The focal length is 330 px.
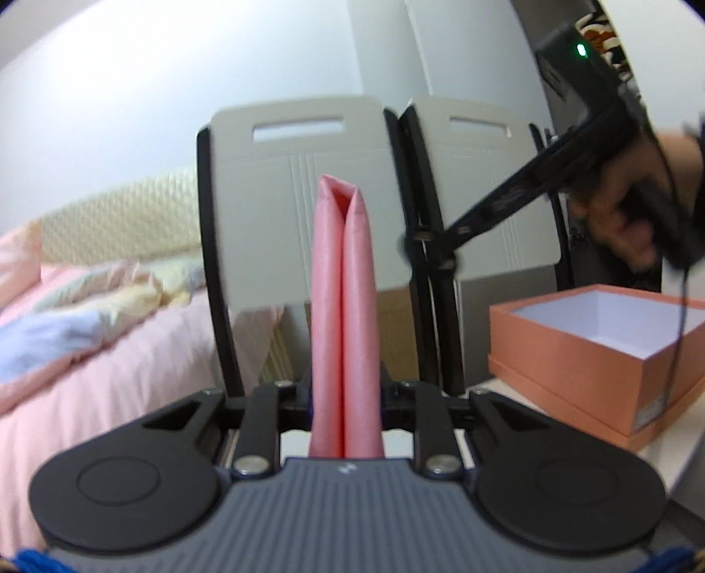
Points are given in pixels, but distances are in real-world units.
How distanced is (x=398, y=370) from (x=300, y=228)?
0.708 m

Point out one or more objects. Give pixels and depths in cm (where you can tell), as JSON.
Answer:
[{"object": "pink bed", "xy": [109, 351], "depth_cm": 33.8}, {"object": "open orange box", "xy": [617, 347]}, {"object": "folded pink shopping bag", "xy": [343, 308], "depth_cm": 11.9}]

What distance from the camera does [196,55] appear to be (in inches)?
46.49

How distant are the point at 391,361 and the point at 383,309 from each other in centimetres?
17.5

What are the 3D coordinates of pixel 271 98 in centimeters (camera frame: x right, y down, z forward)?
(-35.4, -89.8, 126.6)

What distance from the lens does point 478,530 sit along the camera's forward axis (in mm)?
41

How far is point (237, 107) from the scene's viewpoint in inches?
18.59

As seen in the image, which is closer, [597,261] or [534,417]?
[534,417]

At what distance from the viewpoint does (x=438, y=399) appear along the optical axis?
0.093 metres

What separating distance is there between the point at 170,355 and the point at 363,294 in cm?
38.3

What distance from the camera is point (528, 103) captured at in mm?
668

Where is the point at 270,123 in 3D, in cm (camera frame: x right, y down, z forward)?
(-13.2, -28.9, 48.3)

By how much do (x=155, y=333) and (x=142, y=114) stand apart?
140.6 cm

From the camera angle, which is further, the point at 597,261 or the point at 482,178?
the point at 597,261

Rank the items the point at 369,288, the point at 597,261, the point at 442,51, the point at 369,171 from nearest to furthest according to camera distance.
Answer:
1. the point at 369,288
2. the point at 369,171
3. the point at 442,51
4. the point at 597,261

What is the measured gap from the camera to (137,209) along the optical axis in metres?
1.155

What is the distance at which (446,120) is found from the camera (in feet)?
1.675

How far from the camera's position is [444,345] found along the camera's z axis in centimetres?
51.8
